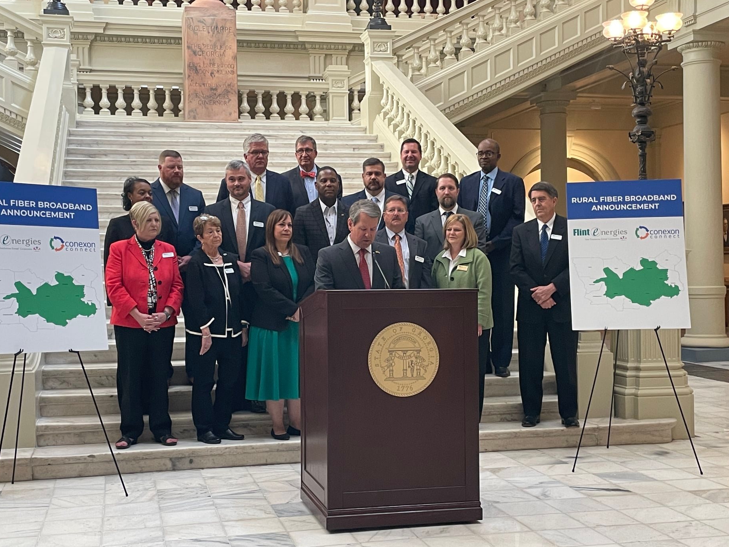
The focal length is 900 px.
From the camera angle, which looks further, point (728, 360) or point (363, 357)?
point (728, 360)

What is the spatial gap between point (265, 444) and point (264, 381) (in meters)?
0.42

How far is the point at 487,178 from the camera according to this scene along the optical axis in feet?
23.1

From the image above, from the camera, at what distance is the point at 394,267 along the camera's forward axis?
542 centimetres

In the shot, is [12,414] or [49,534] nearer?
[49,534]

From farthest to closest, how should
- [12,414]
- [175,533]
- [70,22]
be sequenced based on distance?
[70,22] → [12,414] → [175,533]

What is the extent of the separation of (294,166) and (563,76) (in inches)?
253

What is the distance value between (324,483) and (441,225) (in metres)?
2.66

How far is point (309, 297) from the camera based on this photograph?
4.73m

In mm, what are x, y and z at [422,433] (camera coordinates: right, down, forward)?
(287, 795, 4459)

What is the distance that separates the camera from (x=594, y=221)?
19.8 feet

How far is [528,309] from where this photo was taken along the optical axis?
20.8ft

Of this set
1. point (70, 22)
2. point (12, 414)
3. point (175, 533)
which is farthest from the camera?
point (70, 22)

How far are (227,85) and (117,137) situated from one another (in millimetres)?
2159

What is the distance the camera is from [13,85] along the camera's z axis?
1150 cm

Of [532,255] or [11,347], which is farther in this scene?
[532,255]

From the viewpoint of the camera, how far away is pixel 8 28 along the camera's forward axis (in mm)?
12995

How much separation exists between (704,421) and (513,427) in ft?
6.44

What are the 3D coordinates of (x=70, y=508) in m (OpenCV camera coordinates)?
(-1.60, 1.28, 4.87)

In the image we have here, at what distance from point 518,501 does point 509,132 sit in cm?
1544

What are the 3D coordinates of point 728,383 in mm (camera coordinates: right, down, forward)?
(3922, 1188, 9719)

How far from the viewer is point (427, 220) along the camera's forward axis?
6.63 meters

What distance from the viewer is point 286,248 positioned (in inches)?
238
